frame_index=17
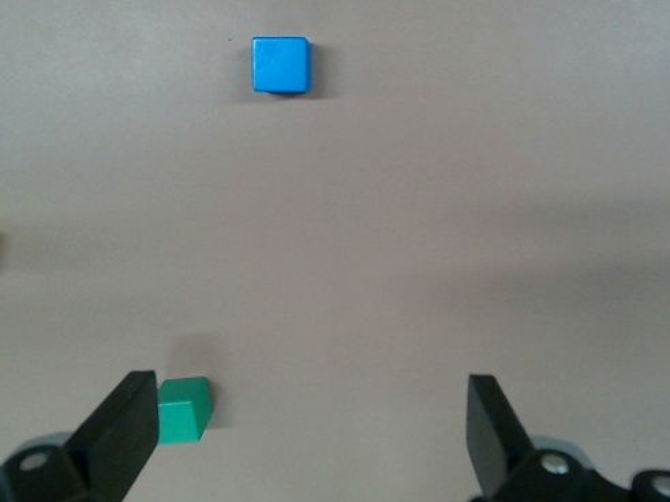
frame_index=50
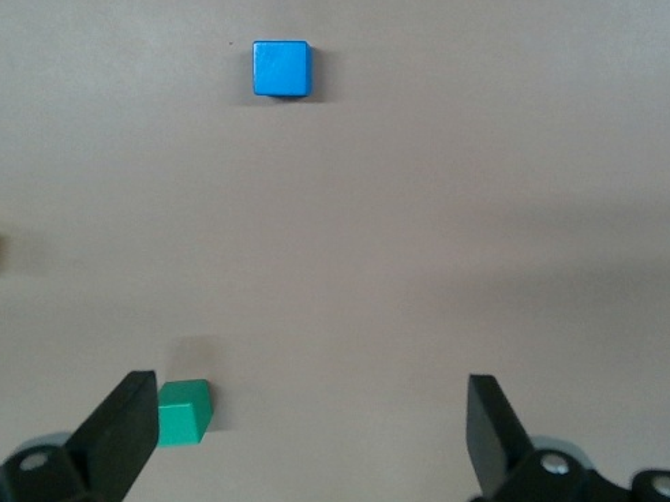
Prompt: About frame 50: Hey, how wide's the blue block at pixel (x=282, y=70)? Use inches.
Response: 2.2 inches

